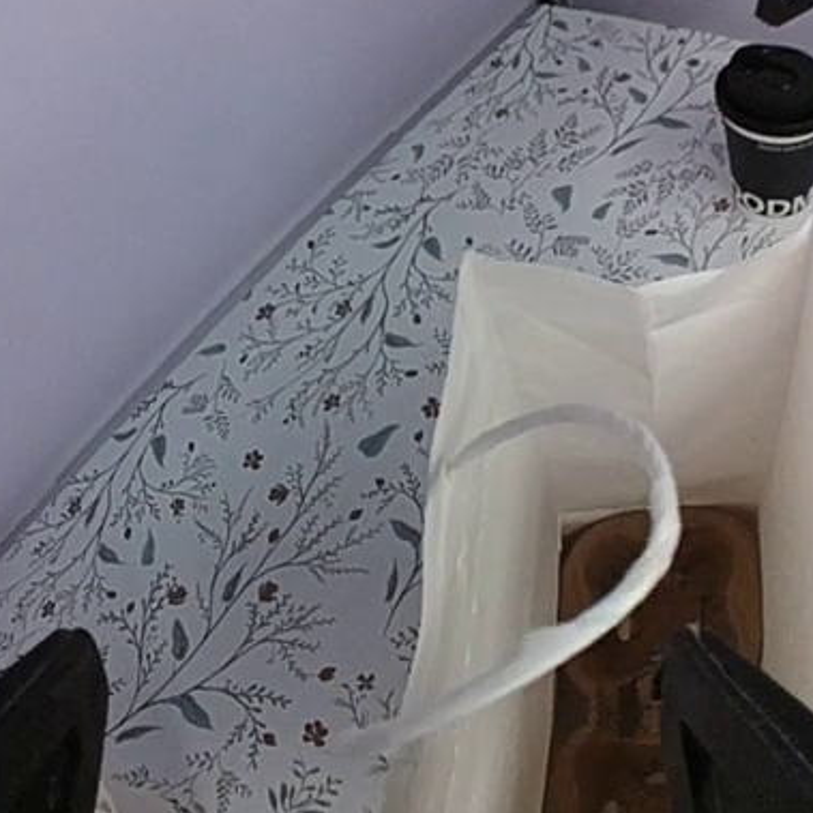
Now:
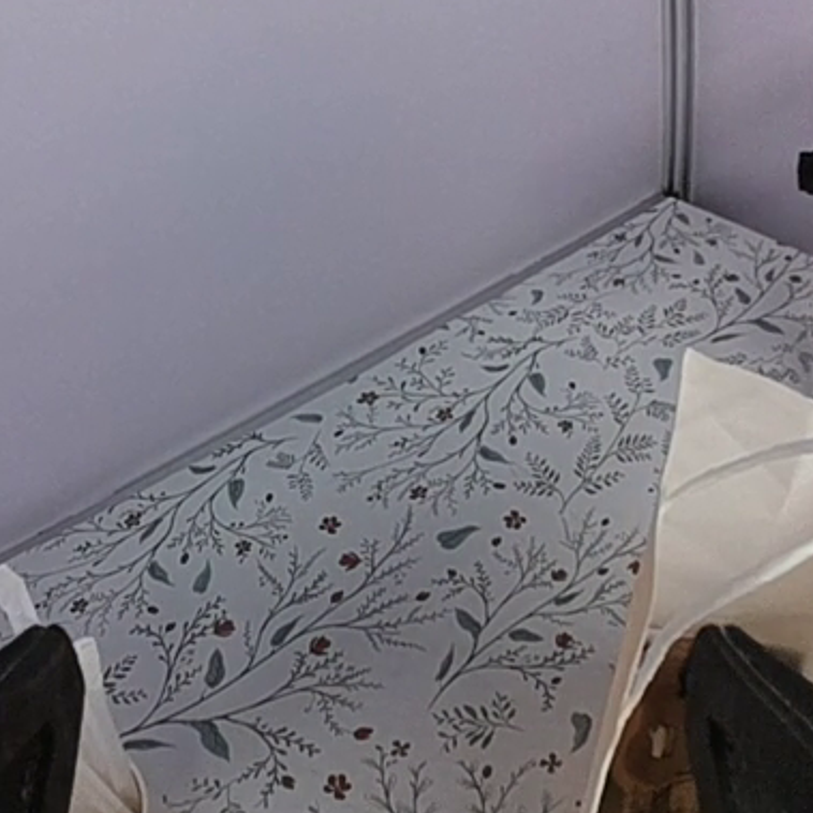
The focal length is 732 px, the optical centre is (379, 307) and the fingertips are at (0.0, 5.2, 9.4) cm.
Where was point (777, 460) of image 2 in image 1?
[628, 353]
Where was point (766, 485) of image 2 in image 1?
[629, 379]
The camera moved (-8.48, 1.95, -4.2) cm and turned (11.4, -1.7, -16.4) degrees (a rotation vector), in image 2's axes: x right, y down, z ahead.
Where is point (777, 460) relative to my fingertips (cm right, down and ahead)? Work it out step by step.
Same point in image 1: (628, 353)
Lens distortion: too large to triangulate
Depth by eye ≈ 24.0 cm
Right of the camera ≈ 14.7 cm
Down from the camera ≈ 5.7 cm
From the fingertips = (right, down, depth) − fingertips = (14.7, 5.7, 24.0) − (0.0, 5.2, 9.4) = (14.7, 0.5, 14.6) cm
Would the fingertips close on that exact spot? no
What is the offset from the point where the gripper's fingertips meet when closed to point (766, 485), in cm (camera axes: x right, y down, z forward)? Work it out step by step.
Same point in image 1: (629, 379)
Lens distortion: too large to triangulate
Depth by eye ≈ 24.8 cm
Right of the camera ≈ 14.8 cm
Down from the camera ≈ 6.8 cm
From the fingertips = (right, down, depth) − fingertips = (14.8, 6.8, 24.8) − (0.0, 5.2, 9.4) = (14.8, 1.6, 15.4) cm
Would the fingertips close on that exact spot? no
